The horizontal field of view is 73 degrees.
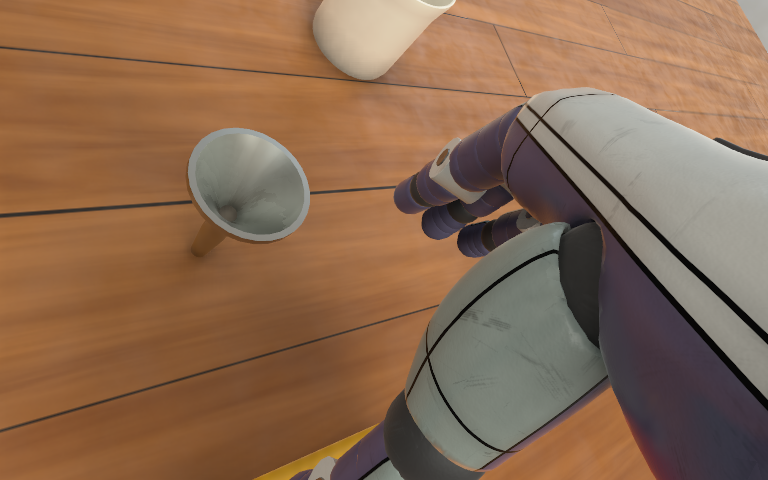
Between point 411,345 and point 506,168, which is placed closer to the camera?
point 506,168

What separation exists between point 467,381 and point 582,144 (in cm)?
4.7

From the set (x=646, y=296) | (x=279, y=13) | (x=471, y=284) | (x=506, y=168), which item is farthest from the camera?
(x=279, y=13)

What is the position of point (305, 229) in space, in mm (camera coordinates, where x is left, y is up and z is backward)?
(69, 9, -456)

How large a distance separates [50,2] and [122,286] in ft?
0.772

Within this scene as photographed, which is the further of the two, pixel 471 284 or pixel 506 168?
pixel 506 168

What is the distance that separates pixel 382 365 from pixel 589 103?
370 mm

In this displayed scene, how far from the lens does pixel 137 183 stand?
387 mm

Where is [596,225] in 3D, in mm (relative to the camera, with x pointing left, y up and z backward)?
(-34, 2, -83)

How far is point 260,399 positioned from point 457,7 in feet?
2.052

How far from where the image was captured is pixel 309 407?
39.5 cm

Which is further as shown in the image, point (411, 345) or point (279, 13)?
point (279, 13)

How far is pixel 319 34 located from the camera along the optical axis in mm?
549

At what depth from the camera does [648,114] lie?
98 mm

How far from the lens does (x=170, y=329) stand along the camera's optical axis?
14.18 inches

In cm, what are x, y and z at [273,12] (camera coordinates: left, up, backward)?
(11.4, 23.5, -53.9)

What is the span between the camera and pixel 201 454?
341 millimetres

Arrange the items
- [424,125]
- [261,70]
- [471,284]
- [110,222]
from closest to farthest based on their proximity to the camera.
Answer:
[471,284]
[110,222]
[261,70]
[424,125]

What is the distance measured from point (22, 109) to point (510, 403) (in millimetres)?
404

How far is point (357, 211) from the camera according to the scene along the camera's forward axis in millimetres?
499

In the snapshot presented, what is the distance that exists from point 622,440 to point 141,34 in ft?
2.096

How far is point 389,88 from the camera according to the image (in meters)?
0.598

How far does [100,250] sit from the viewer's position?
35.4cm
